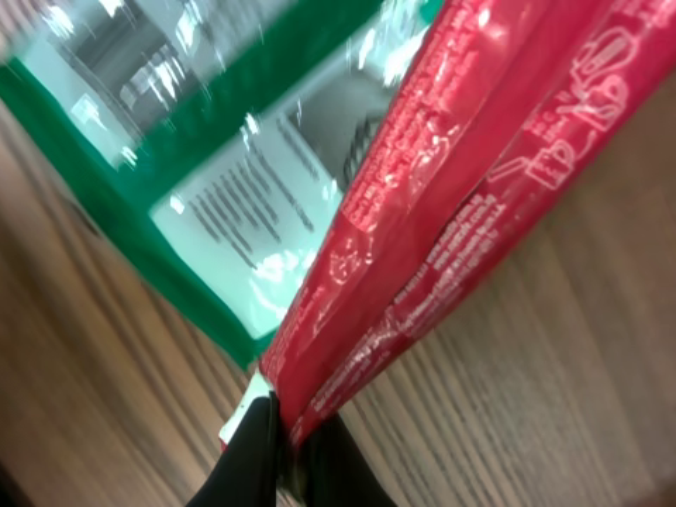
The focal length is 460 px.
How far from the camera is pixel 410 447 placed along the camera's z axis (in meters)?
0.185

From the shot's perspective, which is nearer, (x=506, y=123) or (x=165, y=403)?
(x=506, y=123)

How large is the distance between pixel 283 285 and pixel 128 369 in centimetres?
8.4

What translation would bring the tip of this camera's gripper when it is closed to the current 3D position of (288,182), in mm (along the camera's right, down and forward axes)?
(-7, -57, 52)

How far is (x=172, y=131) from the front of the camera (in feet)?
0.477

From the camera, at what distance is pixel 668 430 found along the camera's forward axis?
174 millimetres

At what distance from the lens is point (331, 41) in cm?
13.6

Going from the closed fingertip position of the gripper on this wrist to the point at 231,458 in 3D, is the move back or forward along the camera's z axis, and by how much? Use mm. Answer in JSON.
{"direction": "back", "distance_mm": 28}

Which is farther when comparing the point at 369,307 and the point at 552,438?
the point at 552,438

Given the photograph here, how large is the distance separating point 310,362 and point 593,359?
0.132 metres

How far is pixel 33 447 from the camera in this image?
8.03 inches

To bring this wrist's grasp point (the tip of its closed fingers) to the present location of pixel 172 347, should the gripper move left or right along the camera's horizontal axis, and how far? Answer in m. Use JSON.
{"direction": "left", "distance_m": 0.059}

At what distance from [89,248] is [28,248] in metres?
0.028

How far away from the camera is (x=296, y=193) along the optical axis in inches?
5.80

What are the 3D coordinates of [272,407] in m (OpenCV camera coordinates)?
(-0.012, 0.028, 0.083)

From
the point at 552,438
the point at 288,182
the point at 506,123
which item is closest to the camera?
the point at 506,123

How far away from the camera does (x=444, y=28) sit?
65mm

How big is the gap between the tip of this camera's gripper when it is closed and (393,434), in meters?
0.102

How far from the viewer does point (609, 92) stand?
0.057 metres

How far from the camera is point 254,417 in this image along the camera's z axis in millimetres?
80

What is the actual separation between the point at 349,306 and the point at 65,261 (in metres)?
0.152

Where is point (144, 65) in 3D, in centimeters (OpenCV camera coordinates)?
(-6.1, -5.9, 13.8)

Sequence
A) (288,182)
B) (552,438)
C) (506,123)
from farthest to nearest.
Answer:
(552,438)
(288,182)
(506,123)

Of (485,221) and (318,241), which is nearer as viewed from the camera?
(485,221)

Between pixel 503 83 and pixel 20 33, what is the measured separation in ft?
0.567

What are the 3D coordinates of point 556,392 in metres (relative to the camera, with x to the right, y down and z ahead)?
(0.079, 0.050, 0.173)

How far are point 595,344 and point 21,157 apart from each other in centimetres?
22.2
